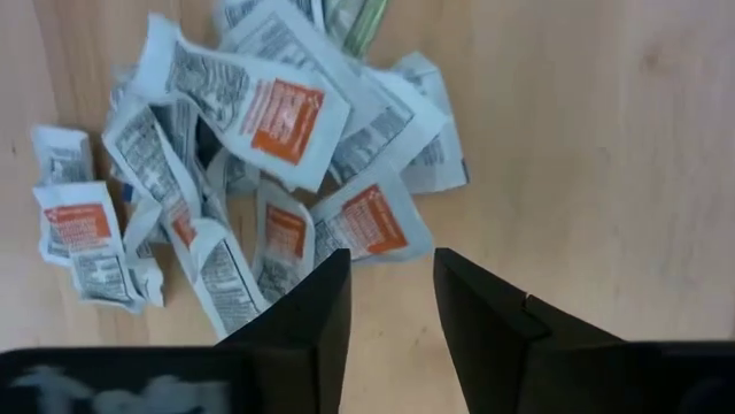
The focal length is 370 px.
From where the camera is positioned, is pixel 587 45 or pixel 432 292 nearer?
pixel 587 45

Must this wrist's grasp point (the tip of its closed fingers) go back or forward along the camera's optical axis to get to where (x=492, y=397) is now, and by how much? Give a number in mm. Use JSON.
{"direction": "back", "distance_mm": 39}

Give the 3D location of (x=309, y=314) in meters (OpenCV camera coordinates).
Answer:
(-0.010, 0.020, 0.067)

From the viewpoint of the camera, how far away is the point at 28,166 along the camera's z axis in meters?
0.157

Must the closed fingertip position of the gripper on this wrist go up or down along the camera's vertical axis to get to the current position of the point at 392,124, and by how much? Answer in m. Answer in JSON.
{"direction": "up", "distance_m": 0.042}

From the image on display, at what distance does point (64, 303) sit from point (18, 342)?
0.129 feet

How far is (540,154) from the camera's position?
0.121 metres

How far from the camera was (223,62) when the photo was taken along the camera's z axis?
0.341ft

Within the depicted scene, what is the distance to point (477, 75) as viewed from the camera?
12.0cm

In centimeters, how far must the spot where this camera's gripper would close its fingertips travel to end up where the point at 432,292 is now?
3.5

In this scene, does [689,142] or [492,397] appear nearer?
[492,397]

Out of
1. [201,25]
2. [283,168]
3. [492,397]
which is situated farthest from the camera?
[201,25]

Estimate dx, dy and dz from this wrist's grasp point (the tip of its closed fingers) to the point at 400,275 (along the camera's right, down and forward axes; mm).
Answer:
(2, 8, 29)

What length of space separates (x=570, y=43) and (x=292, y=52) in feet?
0.276

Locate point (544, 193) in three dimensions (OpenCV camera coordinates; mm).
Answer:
(60, -3, 124)

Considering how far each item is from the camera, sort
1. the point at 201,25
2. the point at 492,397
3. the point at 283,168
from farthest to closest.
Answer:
the point at 201,25
the point at 283,168
the point at 492,397

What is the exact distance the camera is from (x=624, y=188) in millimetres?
119

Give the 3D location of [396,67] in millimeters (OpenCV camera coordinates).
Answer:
(9, -41, 112)

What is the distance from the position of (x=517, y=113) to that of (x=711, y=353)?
0.098 meters

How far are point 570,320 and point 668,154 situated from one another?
85 millimetres

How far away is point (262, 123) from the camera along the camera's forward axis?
104 millimetres

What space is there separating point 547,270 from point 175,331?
0.504 feet

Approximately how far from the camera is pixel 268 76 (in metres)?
0.104

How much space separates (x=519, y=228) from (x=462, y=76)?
0.054 m

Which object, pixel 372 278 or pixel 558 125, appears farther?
pixel 372 278

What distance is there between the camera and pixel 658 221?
0.119 meters

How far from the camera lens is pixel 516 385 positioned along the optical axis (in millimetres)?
62
